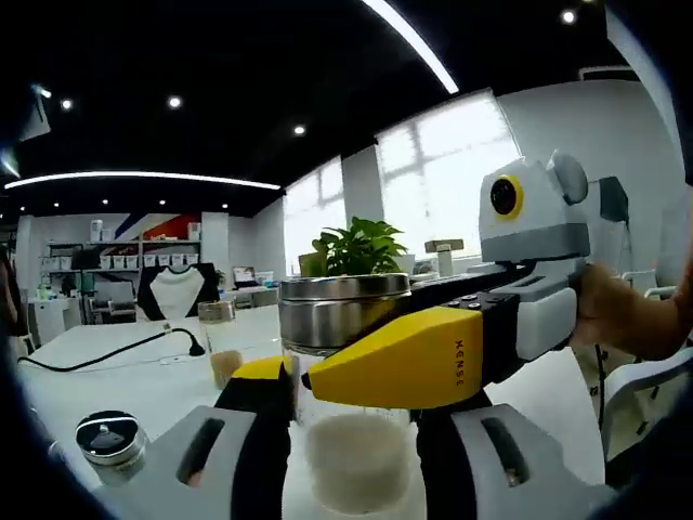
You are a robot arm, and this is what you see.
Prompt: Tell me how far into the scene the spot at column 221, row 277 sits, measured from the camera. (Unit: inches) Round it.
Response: 110 inches

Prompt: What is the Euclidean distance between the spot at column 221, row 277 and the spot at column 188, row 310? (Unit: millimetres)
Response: 2232 millimetres

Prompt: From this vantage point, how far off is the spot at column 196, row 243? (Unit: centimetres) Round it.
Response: 410 centimetres

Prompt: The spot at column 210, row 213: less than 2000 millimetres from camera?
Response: Nope

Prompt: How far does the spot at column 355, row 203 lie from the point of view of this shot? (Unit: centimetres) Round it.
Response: 305 centimetres

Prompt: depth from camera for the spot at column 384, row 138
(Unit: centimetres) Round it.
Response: 273 centimetres

